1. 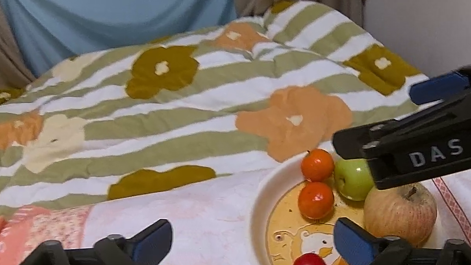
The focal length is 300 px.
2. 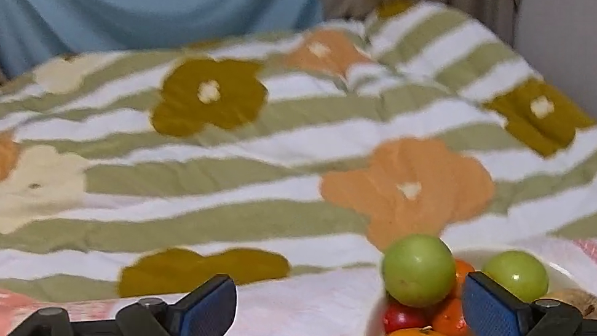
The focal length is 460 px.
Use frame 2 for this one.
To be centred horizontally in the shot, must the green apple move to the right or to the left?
left
